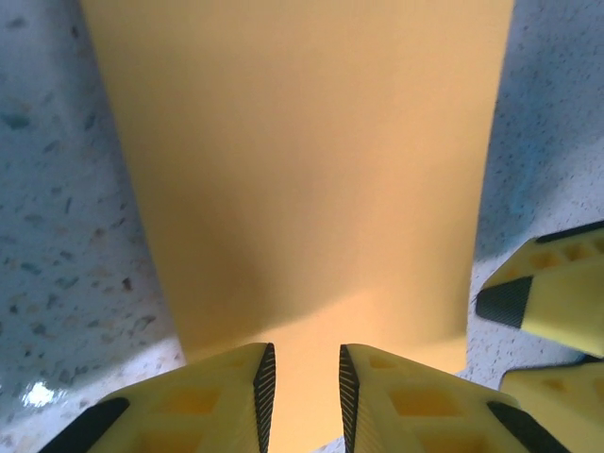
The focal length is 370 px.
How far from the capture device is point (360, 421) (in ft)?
0.208

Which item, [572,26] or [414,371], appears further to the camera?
[572,26]

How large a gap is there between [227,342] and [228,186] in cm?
4.2

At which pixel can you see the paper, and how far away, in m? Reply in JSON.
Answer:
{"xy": [302, 160], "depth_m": 0.092}

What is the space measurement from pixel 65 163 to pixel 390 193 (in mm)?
81

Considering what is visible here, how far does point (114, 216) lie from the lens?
86 millimetres

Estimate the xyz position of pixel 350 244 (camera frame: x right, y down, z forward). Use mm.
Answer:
(14, 5, 105)

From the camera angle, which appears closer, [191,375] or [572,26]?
[191,375]

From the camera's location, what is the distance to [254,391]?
0.067 meters

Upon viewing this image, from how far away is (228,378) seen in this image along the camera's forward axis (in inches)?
2.77

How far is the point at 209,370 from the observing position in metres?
0.073

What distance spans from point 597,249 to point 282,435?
0.141 meters

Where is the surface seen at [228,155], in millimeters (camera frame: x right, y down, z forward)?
(-17, -16, 85)

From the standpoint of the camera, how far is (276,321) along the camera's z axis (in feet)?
0.338

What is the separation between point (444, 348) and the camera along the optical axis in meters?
0.137

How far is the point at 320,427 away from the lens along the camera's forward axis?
12.3 centimetres

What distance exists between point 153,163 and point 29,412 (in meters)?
0.066
